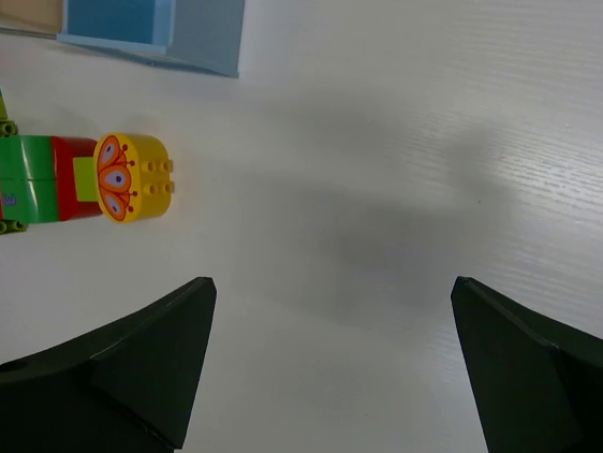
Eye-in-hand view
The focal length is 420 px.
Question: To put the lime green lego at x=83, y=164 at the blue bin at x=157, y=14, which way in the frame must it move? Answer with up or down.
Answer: Up.

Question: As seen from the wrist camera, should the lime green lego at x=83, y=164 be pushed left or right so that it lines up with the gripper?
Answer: Right.

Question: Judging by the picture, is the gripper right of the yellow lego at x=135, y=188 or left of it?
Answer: Right.

